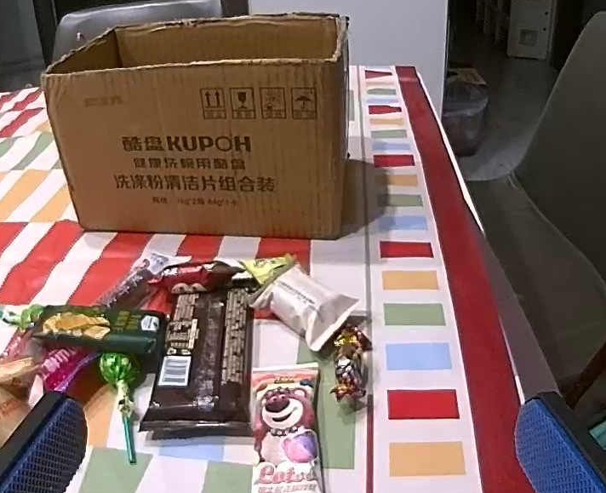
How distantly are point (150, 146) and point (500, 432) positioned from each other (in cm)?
31.2

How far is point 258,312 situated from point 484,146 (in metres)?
2.050

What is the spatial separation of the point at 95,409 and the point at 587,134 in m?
0.770

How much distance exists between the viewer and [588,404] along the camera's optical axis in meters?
0.452

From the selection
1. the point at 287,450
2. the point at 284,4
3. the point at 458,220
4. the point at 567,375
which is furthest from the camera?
the point at 284,4

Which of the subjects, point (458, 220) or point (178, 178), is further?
point (458, 220)

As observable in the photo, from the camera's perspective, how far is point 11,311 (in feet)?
1.167

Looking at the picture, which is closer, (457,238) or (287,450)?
(287,450)

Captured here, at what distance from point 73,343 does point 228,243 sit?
166mm

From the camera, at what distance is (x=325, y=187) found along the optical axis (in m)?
0.388

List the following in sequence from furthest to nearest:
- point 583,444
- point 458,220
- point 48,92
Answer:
point 458,220 > point 48,92 > point 583,444

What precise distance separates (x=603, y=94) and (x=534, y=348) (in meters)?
0.574

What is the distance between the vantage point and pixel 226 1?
4.748 ft

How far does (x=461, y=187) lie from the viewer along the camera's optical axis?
477 mm

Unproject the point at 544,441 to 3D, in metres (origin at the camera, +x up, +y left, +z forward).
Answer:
(-0.040, -0.049, 0.094)

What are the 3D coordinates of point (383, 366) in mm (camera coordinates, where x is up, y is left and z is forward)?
(-74, -49, 315)

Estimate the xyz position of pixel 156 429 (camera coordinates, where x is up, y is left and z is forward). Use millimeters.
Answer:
(-101, 81, 270)

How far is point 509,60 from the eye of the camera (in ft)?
10.608

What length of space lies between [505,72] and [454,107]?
4.564 feet

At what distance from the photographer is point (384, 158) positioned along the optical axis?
1.746 ft

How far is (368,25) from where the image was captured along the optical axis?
1.464 meters

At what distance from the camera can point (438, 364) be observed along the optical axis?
31.2 centimetres

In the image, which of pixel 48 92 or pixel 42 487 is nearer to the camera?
pixel 42 487
